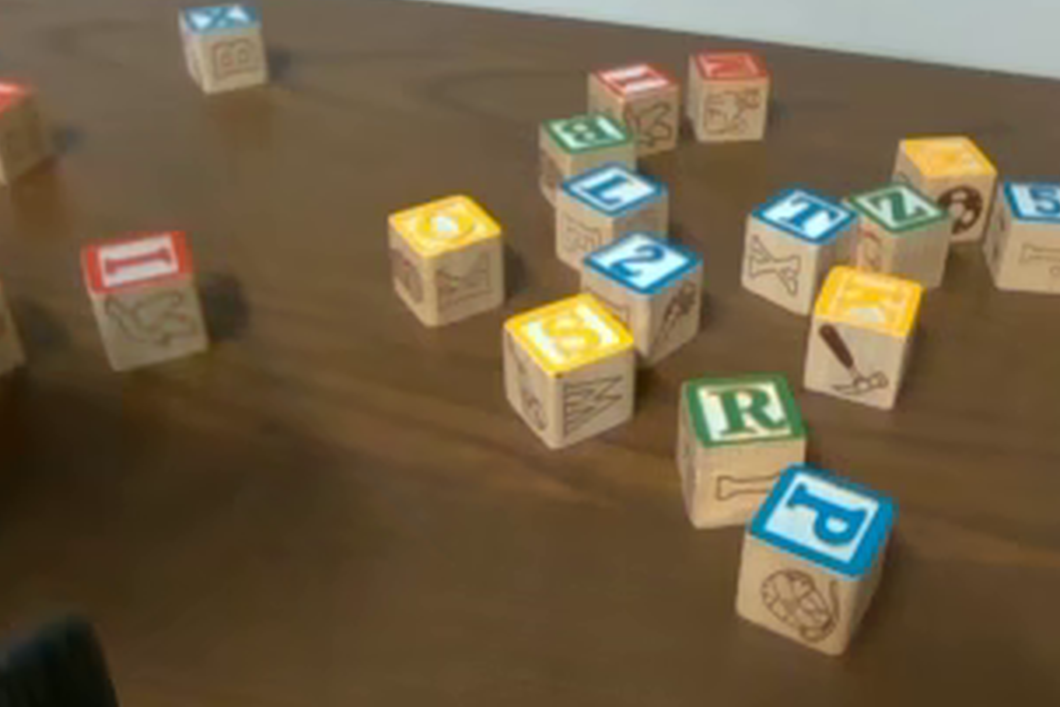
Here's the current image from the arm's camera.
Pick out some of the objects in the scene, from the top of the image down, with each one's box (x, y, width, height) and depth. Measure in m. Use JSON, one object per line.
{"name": "wooden alphabet block", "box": [178, 4, 91, 90], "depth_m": 0.514}
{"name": "wooden alphabet block", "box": [686, 52, 87, 92], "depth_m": 0.500}
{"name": "wooden alphabet block", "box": [588, 63, 94, 91], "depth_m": 0.476}
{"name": "wooden alphabet block", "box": [539, 112, 98, 91], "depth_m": 0.434}
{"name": "wooden alphabet block", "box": [556, 164, 112, 106], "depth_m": 0.401}
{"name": "wooden alphabet block", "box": [742, 189, 115, 126], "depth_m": 0.389}
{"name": "wooden alphabet block", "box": [80, 231, 130, 140], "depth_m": 0.351}
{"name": "wooden alphabet block", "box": [581, 234, 122, 130], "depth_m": 0.361}
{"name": "wooden alphabet block", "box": [805, 266, 119, 144], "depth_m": 0.351}
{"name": "wooden alphabet block", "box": [504, 294, 133, 154], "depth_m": 0.325}
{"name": "wooden alphabet block", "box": [679, 374, 129, 154], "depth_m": 0.304}
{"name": "wooden alphabet block", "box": [738, 466, 158, 188], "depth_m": 0.272}

